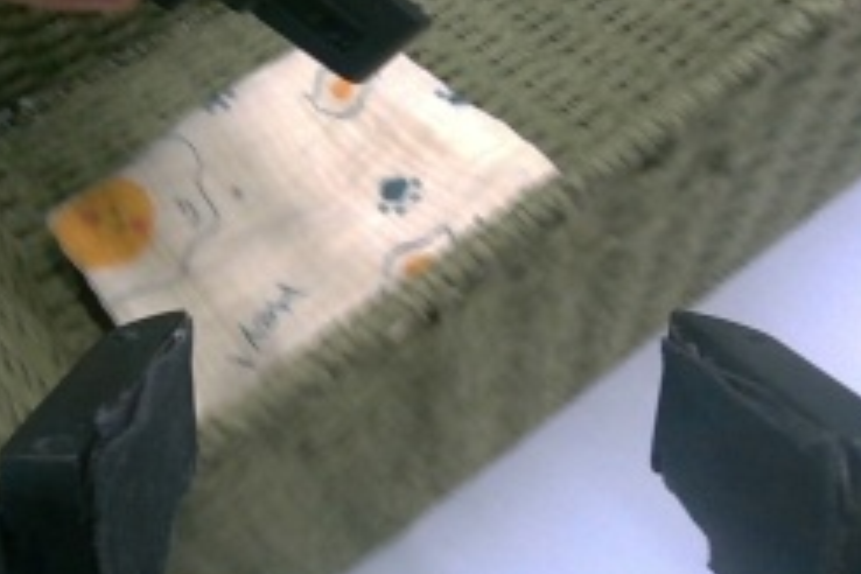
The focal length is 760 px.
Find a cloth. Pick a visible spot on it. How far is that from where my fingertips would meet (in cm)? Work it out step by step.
Where the fingertips would meet: pixel (423, 362), depth ≈ 11.2 cm
Cloth: pixel (292, 215), depth ≈ 26.7 cm
Ahead = object depth - fingertip depth = 26.7 - 11.2 = 15.5 cm
Right of the fingertips ≈ -3.4 cm
Down from the fingertips ≈ -4.2 cm
Straight-line distance = √(ahead² + right² + down²) = √(15.5² + (-3.4)² + (-4.2)²) = 16.4 cm
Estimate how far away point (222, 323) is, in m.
0.248
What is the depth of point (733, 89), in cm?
14.6
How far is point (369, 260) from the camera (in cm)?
25.1
